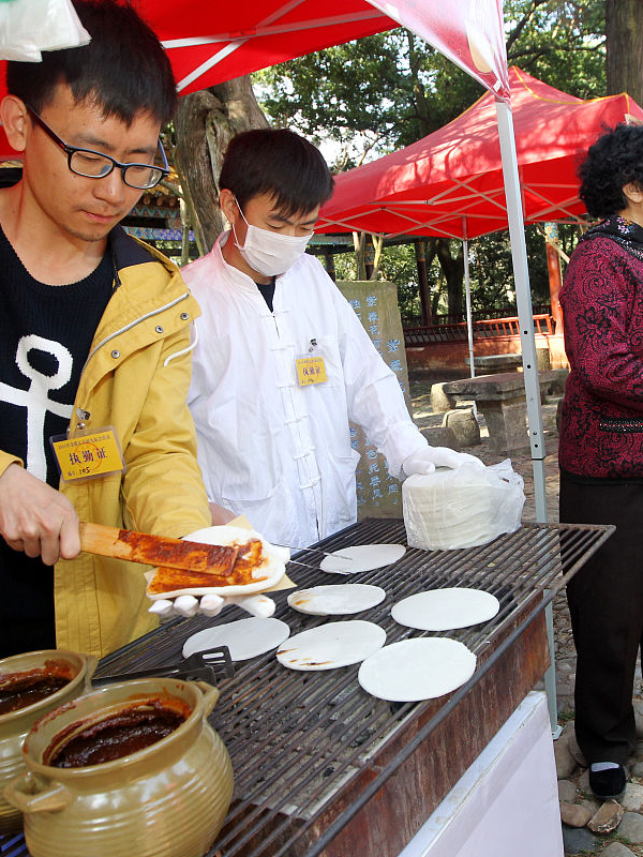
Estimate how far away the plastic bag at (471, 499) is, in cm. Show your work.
Edges: (402, 502), (524, 502)
Real size ≈ 34.7 cm
Size in the image = 524 - 402 = 122 px
Focal length ≈ 720 px
Distance from the camera = focal length * real size / size in the image = 720 * 34.7 / 122 = 204.8 cm
